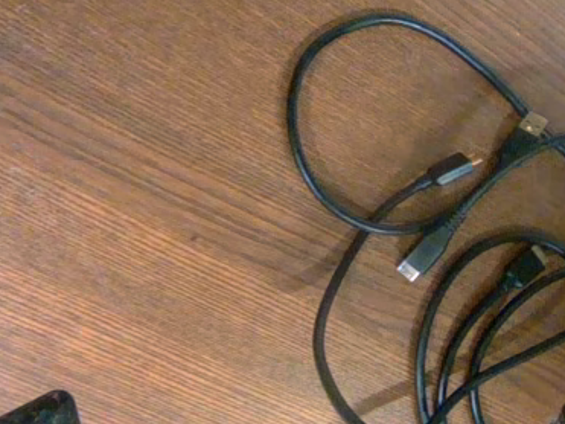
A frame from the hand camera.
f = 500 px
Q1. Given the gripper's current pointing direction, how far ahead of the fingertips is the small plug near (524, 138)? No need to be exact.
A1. 22 cm.

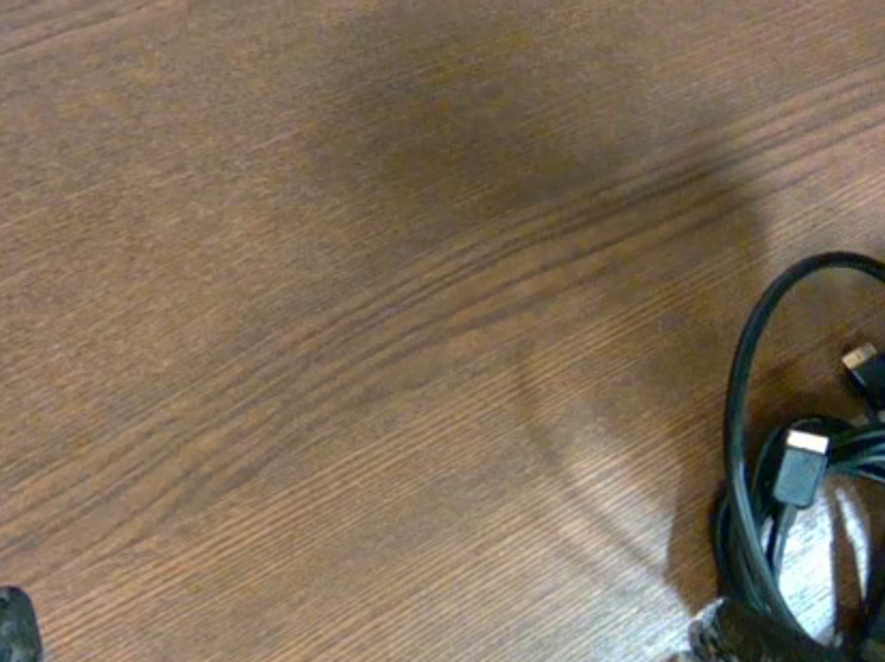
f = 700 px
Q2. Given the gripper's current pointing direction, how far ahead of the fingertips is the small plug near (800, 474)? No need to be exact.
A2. 14 cm.

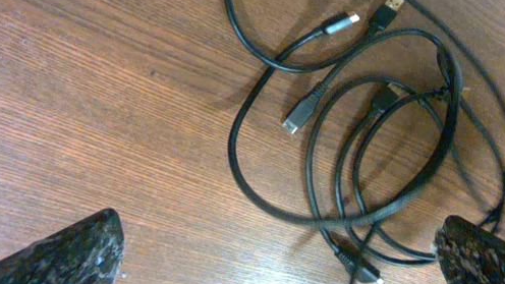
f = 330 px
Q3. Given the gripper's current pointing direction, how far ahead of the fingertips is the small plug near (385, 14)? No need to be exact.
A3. 22 cm.

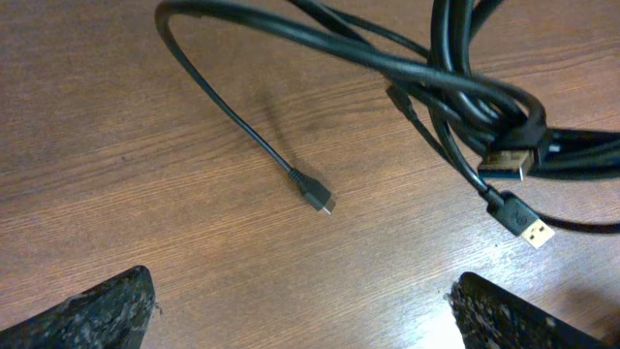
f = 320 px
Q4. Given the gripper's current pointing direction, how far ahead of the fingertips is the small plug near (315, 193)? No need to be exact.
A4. 18 cm.

